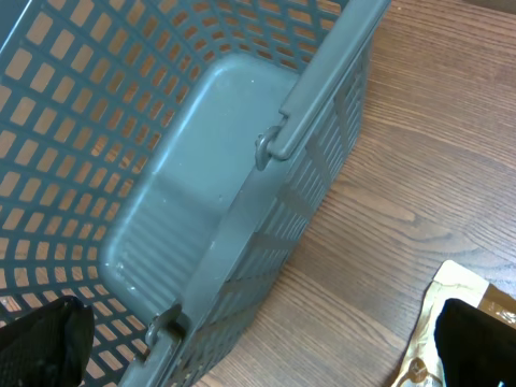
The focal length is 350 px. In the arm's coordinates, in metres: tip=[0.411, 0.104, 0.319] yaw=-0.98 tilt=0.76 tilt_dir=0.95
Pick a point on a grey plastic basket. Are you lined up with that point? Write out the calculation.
Grey plastic basket: at (135, 133)
Where the gripper would land if lowered straight down: (343, 289)
Offset right in the picture ≈ -0.236 m
Offset up in the picture ≈ 0.186 m
Picture right, in the arm's axes = (cos(yaw), sin(yaw)) = (cos(-0.98), sin(-0.98)) = (0.557, -0.830)
Picture up, in the arm's axes = (-sin(yaw), cos(yaw)) = (0.830, 0.557)
Move = offset right · picture right + offset up · picture up = -0.236 · (0.557, -0.830) + 0.186 · (0.830, 0.557) = (0.023, 0.299) m
New position = tip + move = (0.411, 0.104) + (0.023, 0.299) = (0.434, 0.403) m
Distance to move = √(0.023² + 0.299²) = 0.300 m
Lined up (within 0.02 m)? 0.300 ≥ 0.02, so no
